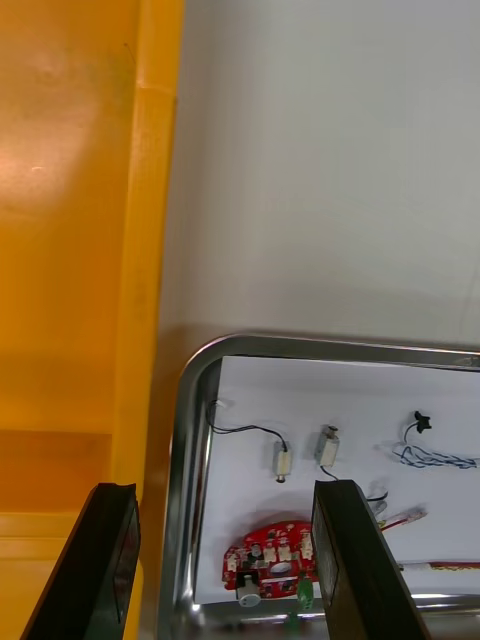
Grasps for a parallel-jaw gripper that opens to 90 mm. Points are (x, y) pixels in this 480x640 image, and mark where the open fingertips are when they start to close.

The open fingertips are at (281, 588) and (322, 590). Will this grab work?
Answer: Yes

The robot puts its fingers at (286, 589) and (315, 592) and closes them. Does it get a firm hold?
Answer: Yes

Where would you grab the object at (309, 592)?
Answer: [[283, 586], [321, 589]]

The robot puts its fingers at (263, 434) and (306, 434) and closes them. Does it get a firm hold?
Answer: No

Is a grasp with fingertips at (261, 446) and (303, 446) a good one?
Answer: Yes

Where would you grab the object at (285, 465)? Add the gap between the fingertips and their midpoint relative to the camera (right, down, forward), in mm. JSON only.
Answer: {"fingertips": [[259, 456], [302, 454]], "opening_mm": 32, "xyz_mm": [36, 103, 278]}

